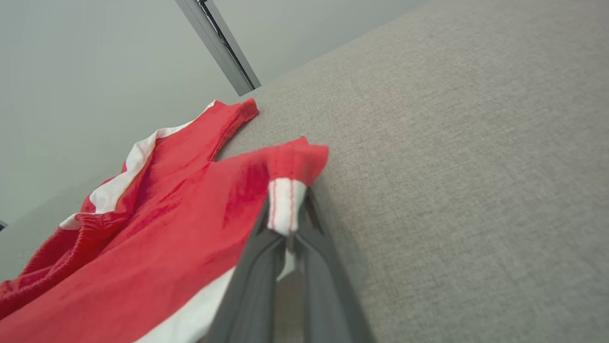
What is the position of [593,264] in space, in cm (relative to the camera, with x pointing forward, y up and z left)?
(10.8, -3.7, -11.4)

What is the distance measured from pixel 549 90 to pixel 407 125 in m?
0.086

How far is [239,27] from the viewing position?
23.89 inches

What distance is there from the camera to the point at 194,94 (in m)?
0.687

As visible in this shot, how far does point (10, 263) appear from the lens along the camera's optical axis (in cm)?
36.1

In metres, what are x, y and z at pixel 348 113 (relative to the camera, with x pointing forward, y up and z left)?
(0.243, 0.050, -0.037)

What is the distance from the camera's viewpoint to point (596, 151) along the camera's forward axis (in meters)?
0.137

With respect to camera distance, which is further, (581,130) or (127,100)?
(127,100)

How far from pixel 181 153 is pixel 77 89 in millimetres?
561

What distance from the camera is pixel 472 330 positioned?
11.2 cm

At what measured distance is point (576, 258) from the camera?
0.368 ft

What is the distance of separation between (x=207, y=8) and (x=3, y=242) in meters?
0.576

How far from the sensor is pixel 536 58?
200mm

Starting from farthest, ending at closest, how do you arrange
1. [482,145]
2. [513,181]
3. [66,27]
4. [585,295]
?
[66,27] → [482,145] → [513,181] → [585,295]

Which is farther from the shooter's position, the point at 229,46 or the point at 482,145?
the point at 229,46

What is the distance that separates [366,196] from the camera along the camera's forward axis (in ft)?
0.574

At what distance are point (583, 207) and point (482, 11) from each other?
24.0 centimetres
